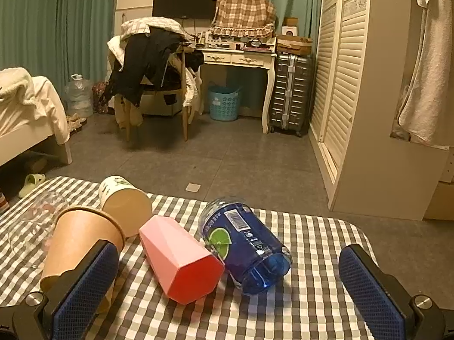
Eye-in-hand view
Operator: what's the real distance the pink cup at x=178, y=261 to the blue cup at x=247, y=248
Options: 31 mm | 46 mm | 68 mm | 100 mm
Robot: 68 mm
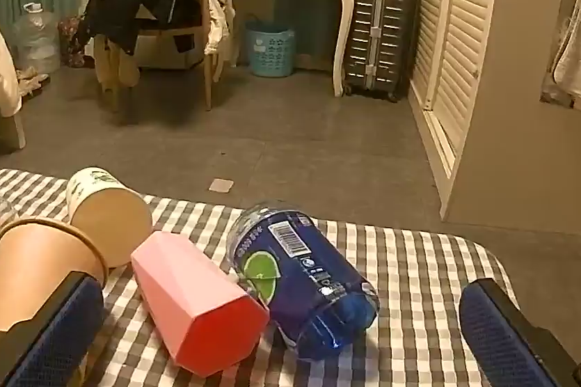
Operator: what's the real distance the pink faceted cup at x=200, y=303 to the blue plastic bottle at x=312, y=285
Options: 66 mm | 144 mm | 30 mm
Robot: 66 mm
